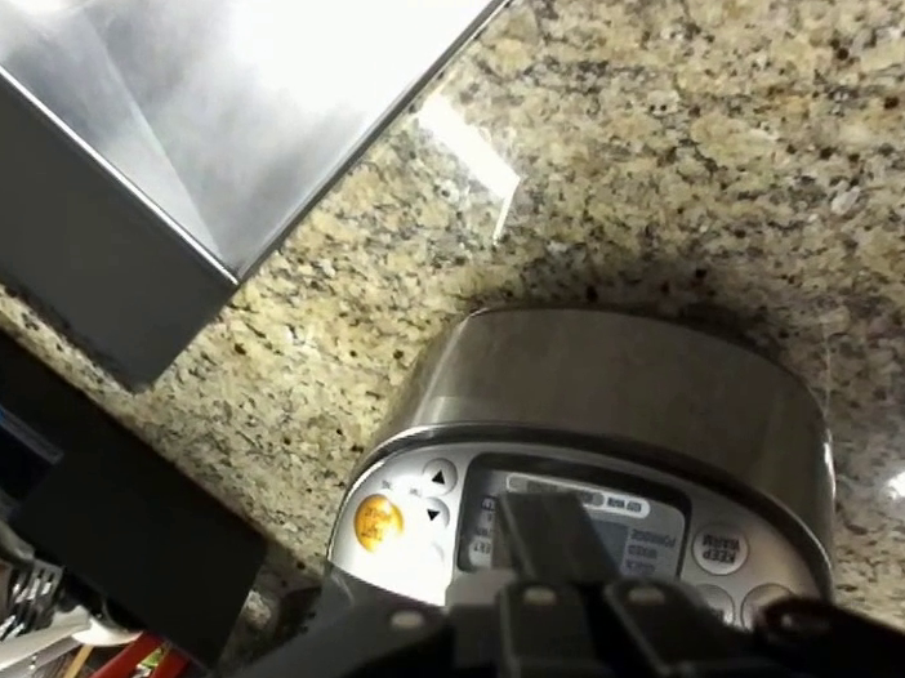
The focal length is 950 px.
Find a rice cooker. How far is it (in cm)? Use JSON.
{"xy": [616, 407], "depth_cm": 38.1}
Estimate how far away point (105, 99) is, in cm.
68.0
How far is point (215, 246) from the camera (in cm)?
71.1
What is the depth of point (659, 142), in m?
0.426
